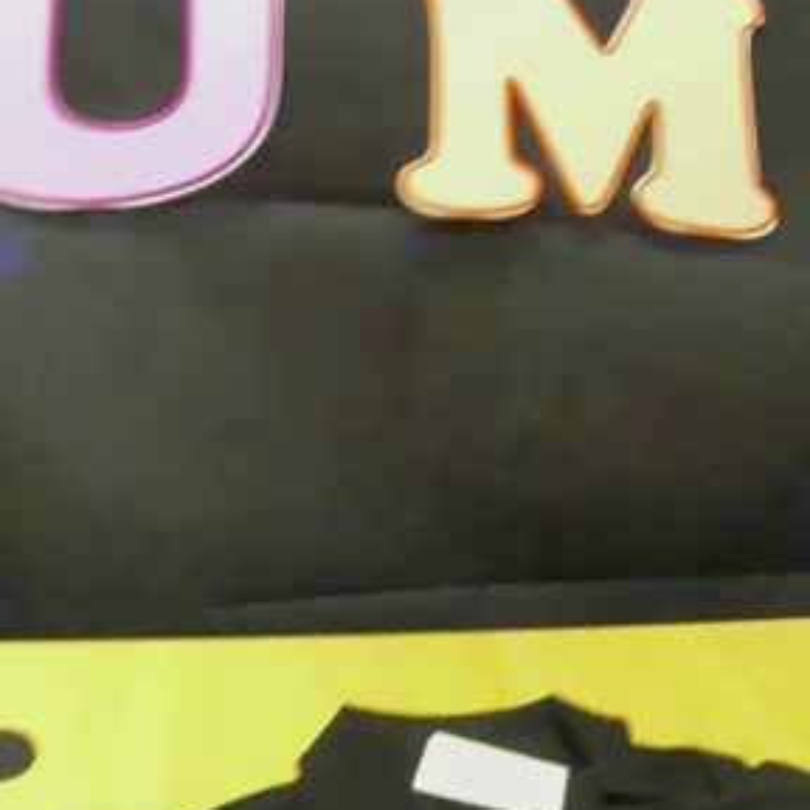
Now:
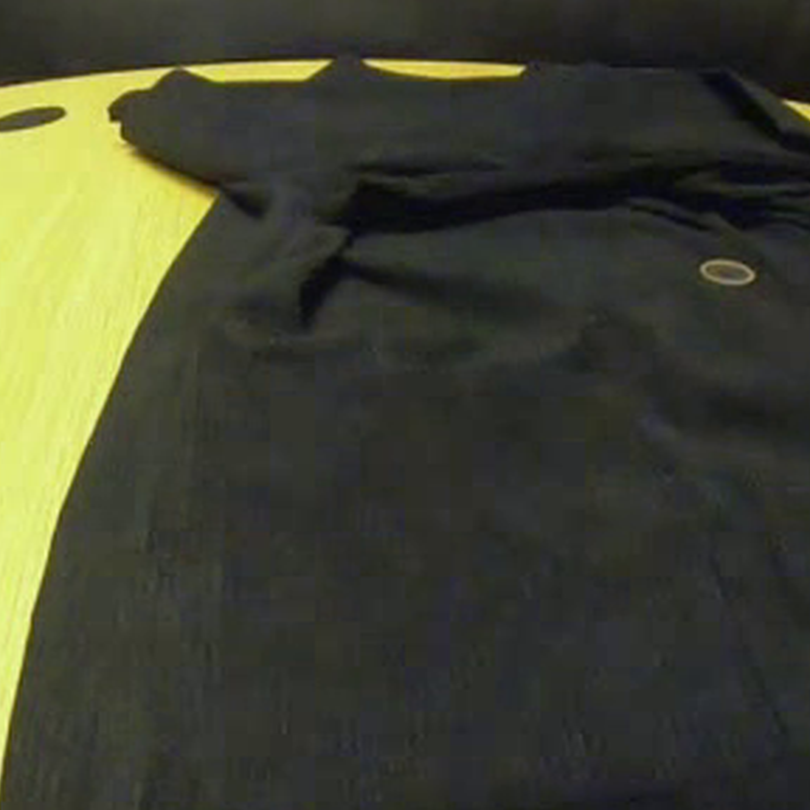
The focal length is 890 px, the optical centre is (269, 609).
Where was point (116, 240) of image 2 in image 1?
out of view
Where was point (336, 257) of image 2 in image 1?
out of view
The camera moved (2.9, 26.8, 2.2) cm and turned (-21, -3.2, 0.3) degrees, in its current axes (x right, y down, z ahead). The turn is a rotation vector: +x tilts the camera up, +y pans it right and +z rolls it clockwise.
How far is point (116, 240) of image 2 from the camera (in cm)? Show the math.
In image 1: out of view, so can't triangulate
Depth by eye ≈ 32.1 cm
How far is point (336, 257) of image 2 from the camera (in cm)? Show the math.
In image 1: out of view, so can't triangulate
Depth by eye ≈ 27.4 cm
